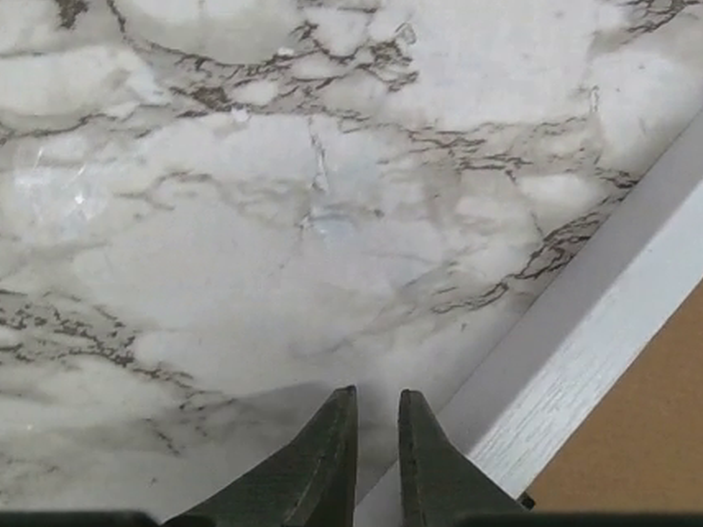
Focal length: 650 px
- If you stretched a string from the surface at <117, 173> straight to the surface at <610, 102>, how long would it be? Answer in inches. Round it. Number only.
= 5
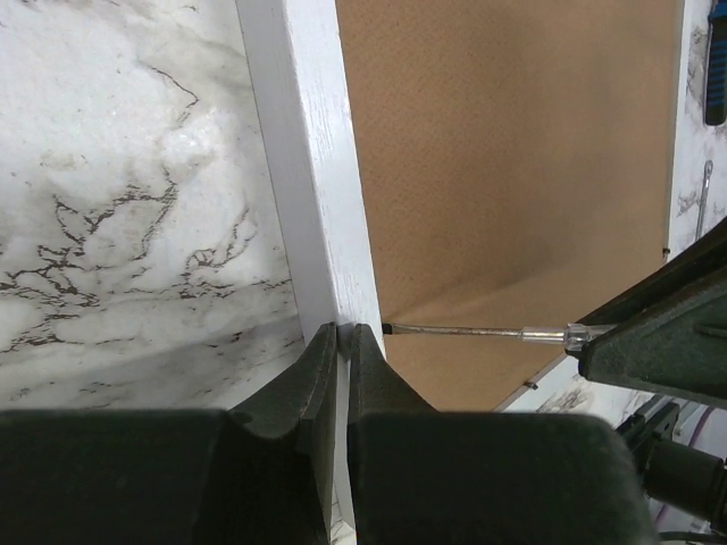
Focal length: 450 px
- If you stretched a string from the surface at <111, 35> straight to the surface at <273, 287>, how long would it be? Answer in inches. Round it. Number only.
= 3
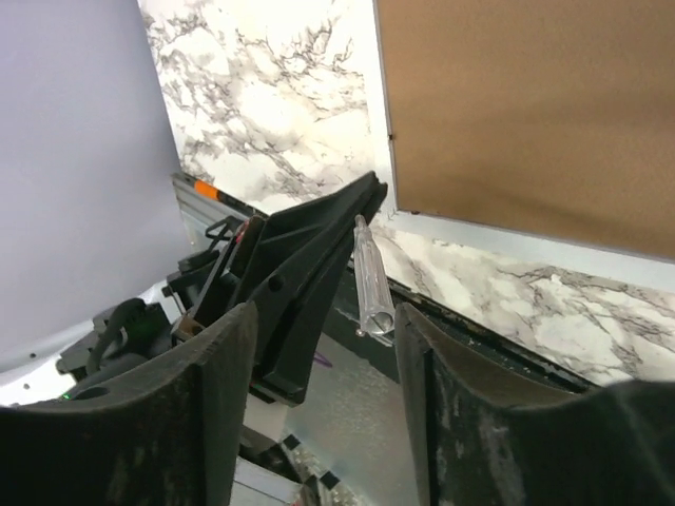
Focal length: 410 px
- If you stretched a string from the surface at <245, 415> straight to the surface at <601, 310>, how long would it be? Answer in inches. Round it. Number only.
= 9
